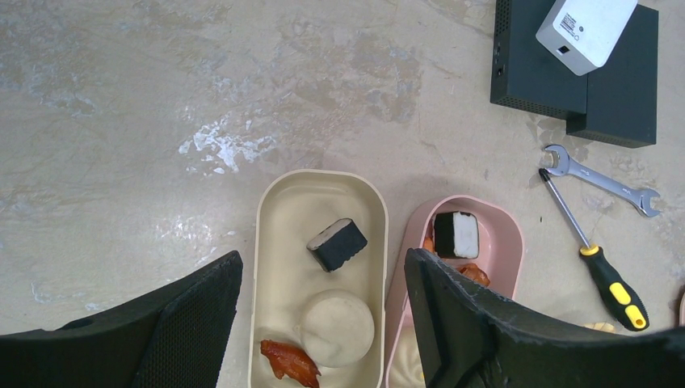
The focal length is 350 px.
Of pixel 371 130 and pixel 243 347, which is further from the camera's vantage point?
pixel 371 130

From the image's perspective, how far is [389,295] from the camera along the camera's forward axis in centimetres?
31.0

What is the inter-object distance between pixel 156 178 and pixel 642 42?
0.523m

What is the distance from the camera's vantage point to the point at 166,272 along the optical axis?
27.2 cm

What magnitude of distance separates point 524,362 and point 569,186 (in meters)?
0.384

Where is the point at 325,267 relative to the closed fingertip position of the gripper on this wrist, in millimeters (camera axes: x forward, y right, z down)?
(115, -9, 29)

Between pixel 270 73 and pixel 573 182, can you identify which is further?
pixel 573 182

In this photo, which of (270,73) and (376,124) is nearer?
(270,73)

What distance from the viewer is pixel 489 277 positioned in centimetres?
33.2

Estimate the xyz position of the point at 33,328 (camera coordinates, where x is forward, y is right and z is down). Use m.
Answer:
(0.247, -0.226, 0.094)

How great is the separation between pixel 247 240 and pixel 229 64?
5.93 inches

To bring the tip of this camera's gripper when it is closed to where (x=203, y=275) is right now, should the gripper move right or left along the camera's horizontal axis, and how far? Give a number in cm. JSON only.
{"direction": "left", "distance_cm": 3.8}

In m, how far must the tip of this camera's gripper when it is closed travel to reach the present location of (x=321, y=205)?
0.160

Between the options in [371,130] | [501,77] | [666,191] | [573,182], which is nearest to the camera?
[371,130]

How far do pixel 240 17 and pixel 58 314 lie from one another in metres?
0.274

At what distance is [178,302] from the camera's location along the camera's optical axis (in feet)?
0.295

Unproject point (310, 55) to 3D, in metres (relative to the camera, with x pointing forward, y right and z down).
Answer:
(0.314, -0.034, -0.128)

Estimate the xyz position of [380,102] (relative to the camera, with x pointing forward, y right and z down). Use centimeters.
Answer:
(32.8, 3.1, -8.9)

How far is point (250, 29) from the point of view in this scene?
30.2 cm

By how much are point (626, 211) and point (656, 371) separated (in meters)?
0.459

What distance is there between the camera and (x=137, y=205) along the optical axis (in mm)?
270

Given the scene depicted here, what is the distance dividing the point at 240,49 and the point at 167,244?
0.570 feet

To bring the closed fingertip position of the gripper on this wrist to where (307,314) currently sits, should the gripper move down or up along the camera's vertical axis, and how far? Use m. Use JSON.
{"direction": "down", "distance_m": 0.065}

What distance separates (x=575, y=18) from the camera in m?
0.336

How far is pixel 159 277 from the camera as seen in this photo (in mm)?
270

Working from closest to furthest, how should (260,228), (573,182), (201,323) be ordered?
(201,323) < (260,228) < (573,182)

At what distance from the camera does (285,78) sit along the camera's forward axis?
0.306 m
